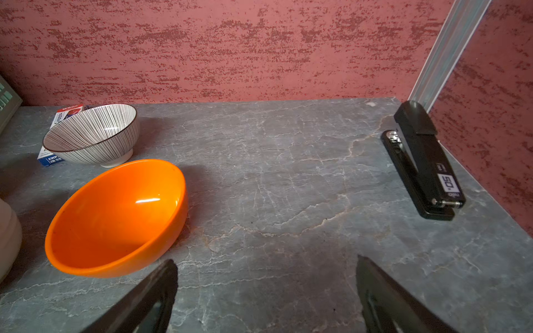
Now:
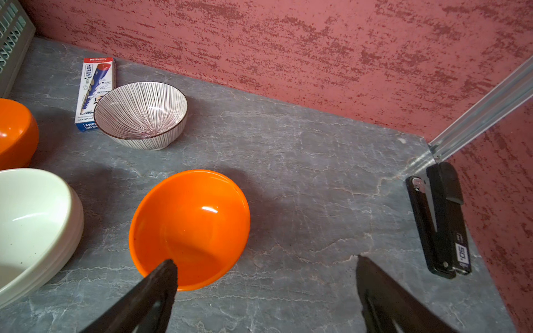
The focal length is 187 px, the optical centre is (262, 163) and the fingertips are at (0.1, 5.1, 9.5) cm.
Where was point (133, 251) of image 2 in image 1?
[50, 252]
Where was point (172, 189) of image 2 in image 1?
[105, 185]
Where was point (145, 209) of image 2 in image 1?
[71, 209]
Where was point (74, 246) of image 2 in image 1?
[7, 266]
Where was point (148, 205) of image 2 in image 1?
[74, 205]
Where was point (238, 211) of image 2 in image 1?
[174, 191]
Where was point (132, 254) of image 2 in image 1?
[49, 256]
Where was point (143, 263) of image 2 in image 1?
[67, 263]
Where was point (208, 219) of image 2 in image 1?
[143, 208]
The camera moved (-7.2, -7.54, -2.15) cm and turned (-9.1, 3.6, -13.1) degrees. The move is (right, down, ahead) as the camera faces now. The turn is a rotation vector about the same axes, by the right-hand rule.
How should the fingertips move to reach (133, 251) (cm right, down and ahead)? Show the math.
Match in image 1: (50, 252)
Lens distortion: small
Without the rotation = (50, 252) rotated by (9.1, -3.6, 13.1) degrees = (19, 171)
Shift in x = 19 - 133 = -114 px
Pixels from centre = 19 - 262 = -243 px
Depth = (focal length * move right - pixels from centre * move ahead) / shift = (187 * (-7.2) - (-243) * (-2.15)) / (-114) = (-1346.4 - 522.45) / (-114) = -1868.85 / (-114) = 16.4 cm
Right of the camera ≈ -11.3 cm
Down from the camera ≈ 7.2 cm
Offset = (right, down, depth) - fingertips = (-11.3, 7.2, 16.4) - (0.1, 5.1, 9.5) = (-11.4, 2.1, 6.9) cm
Is that point where the fingertips would close? no
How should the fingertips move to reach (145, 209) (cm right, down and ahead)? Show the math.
Match in image 1: (71, 209)
Lens distortion: small
Without the rotation = (71, 209) rotated by (9.1, -3.6, 13.1) degrees = (45, 133)
Shift in x = 45 - 145 = -100 px
Pixels from centre = 45 - 262 = -217 px
Depth = (focal length * move right - pixels from centre * move ahead) / shift = (187 * (-7.2) - (-217) * (-2.15)) / (-100) = (-1346.4 - 466.55) / (-100) = -1812.95 / (-100) = 18.1 cm
Right of the camera ≈ -11.3 cm
Down from the camera ≈ 4.2 cm
Offset = (right, down, depth) - fingertips = (-11.3, 4.2, 18.1) - (0.1, 5.1, 9.5) = (-11.4, -0.9, 8.6) cm
Is that point where the fingertips would close? no
